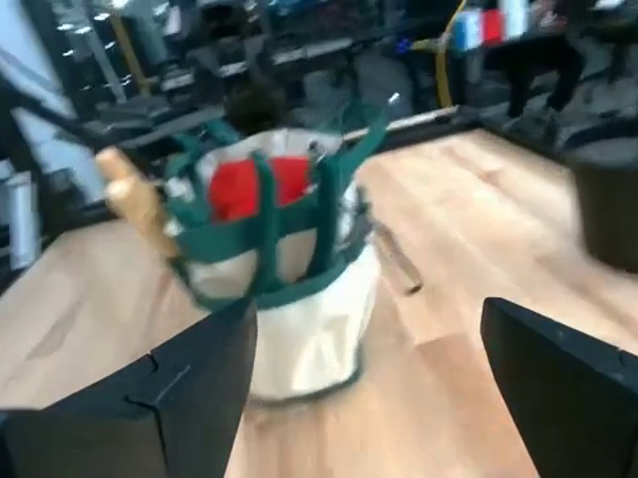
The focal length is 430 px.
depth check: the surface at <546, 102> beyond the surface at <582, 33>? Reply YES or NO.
YES.
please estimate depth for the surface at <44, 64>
3.04 metres.
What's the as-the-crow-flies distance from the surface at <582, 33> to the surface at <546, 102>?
0.63 metres.
